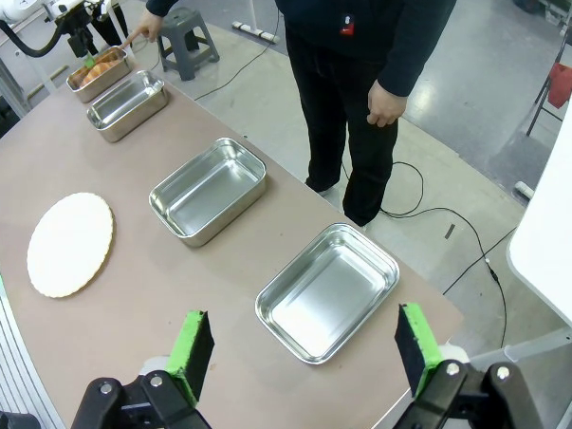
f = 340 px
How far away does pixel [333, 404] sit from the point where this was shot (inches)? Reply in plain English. Its depth is about 16.4 inches.
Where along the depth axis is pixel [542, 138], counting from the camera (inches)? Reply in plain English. Looks like 67.0 inches.
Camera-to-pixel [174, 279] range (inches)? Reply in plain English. Roughly 20.9 inches.
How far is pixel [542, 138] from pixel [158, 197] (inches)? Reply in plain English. ~86.7 inches
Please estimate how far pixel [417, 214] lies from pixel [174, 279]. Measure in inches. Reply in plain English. The distance is about 50.5 inches.
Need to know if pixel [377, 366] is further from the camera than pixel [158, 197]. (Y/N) N
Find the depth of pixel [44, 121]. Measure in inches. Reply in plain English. Looks like 31.6 inches.
